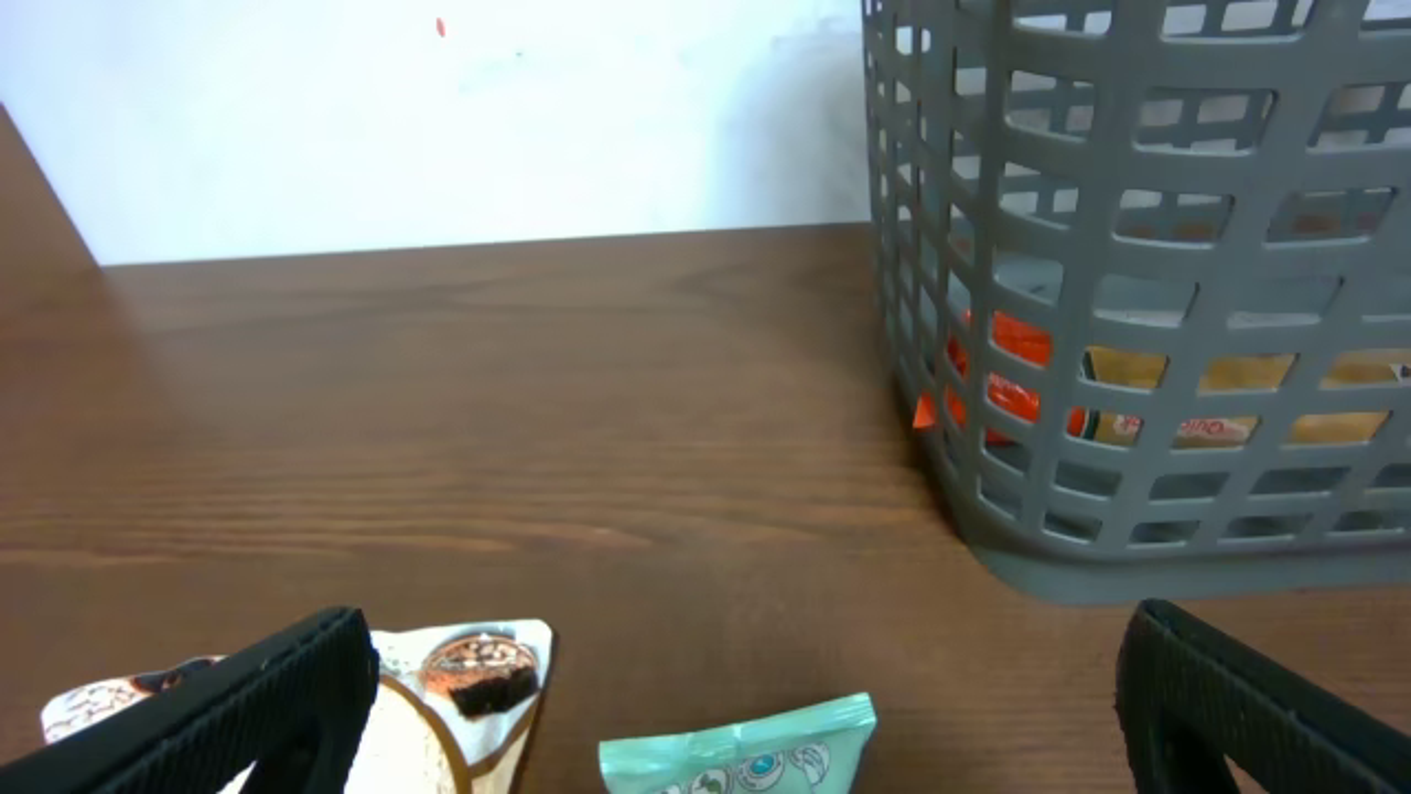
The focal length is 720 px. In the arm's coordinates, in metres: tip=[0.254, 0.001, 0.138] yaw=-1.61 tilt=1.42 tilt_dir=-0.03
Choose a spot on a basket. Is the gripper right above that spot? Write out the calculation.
Basket: pixel (1138, 153)
Where the gripper would land: below the picture
Offset right in the picture: about 0.099 m
Offset up in the picture: about 0.105 m
Picture right, in the arm's axes = (cos(yaw), sin(yaw)) = (cos(-1.61), sin(-1.61)) = (-0.039, -0.999)
Picture up, in the arm's axes = (-sin(yaw), cos(yaw)) = (0.999, -0.039)
Move = offset right * picture right + offset up * picture up = 0.099 * (-0.039, -0.999) + 0.105 * (0.999, -0.039) = (0.101, -0.103) m
New position = tip + move = (0.254, 0.001) + (0.101, -0.103) = (0.355, -0.102) m
Distance to move = sqrt(0.101^2 + (-0.103)^2) = 0.144 m
Lined up (within 0.02 m)? 0.144 >= 0.02, so no
